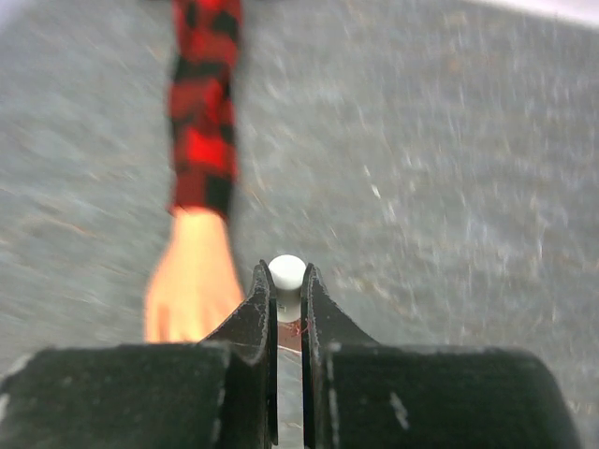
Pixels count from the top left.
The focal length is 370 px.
farther item, pixel [576, 355] vs pixel [161, 201] - Pixel [161, 201].
depth order pixel [188, 154] vs pixel [252, 84] - farther - Pixel [252, 84].
distance pixel [212, 170] to pixel [161, 201] - 8 centimetres.
measured depth of pixel [223, 412] - 4 centimetres.
pixel [212, 170] z-depth - 36 centimetres.
